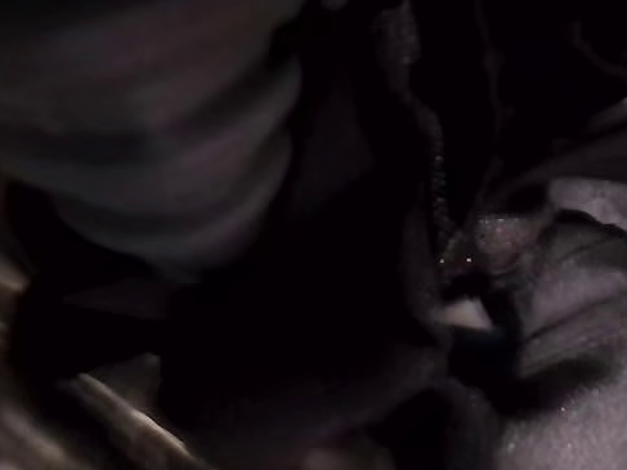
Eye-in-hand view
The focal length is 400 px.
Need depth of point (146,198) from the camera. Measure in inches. The camera is 3.0 in from point (146,198).
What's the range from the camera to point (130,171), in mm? 74 mm from the camera.
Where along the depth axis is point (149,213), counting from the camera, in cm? It's 8.0 cm away.
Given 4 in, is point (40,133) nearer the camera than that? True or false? true
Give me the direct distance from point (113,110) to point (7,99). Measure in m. ~0.016 m
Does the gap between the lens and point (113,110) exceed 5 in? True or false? false
